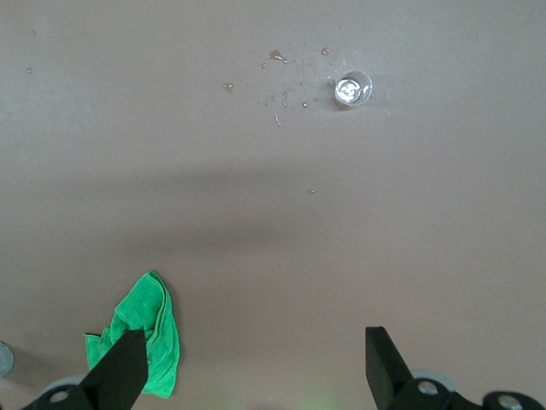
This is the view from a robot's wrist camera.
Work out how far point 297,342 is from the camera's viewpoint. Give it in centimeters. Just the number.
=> 68.5
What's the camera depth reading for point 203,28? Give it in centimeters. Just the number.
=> 56.6
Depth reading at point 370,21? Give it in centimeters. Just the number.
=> 54.9
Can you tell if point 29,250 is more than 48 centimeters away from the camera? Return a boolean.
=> true
